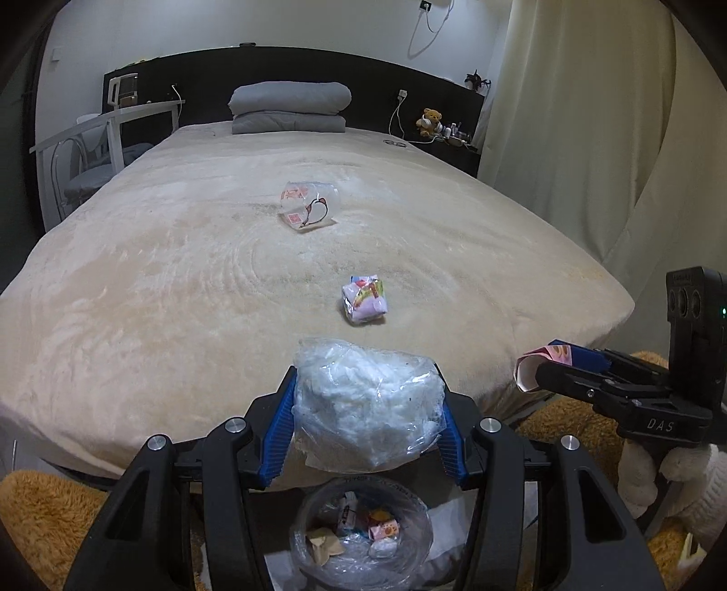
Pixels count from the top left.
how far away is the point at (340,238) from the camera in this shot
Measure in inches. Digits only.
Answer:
15.4
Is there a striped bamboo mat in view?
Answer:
Nope.
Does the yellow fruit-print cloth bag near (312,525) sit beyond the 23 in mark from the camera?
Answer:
Yellow fruit-print cloth bag not visible.
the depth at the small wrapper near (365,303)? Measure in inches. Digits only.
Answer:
11.7
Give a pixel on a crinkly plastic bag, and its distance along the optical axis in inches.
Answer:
(368,405), 3.1 in
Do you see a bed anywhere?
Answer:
Yep.
